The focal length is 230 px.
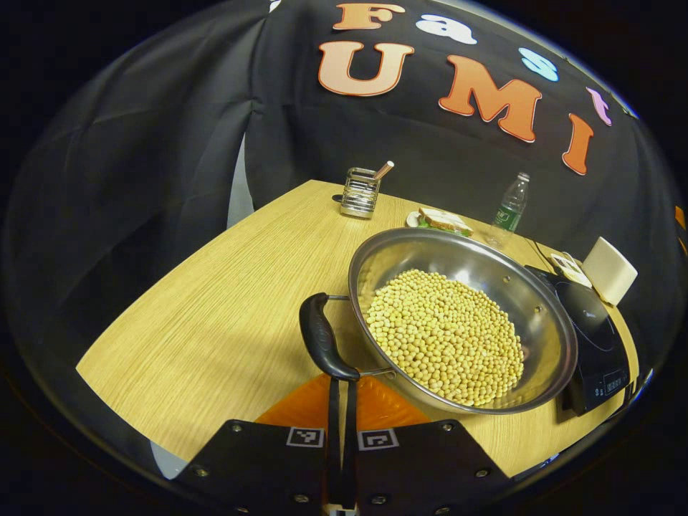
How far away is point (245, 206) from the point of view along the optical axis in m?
0.828

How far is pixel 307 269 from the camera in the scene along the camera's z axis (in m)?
0.318

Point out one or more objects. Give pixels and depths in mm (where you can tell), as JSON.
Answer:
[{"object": "steel pot", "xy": [532, 316], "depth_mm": 236}, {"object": "induction cooktop", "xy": [593, 344]}, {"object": "pot handle", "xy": [321, 342], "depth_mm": 128}, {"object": "wooden table", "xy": [205, 330], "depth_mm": 201}]

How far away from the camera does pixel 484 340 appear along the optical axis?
8.79 inches

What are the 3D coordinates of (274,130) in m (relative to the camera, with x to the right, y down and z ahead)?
(-0.251, -0.529, 0.690)

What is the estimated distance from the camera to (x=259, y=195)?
0.806 metres

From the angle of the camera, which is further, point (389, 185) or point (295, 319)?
point (389, 185)

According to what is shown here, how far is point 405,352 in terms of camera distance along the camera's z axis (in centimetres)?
20.4

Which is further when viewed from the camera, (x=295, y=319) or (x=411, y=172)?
(x=411, y=172)

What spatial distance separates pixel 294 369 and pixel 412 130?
766 millimetres

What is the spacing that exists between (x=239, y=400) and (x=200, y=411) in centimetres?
4.2

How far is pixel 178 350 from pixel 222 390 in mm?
70

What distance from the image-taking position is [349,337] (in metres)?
0.229

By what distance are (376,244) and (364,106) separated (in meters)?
0.633

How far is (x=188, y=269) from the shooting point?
0.269m

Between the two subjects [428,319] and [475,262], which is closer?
[428,319]

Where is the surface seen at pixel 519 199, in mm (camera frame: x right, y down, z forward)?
(418, -160, 409)

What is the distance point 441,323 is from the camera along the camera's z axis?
243 mm
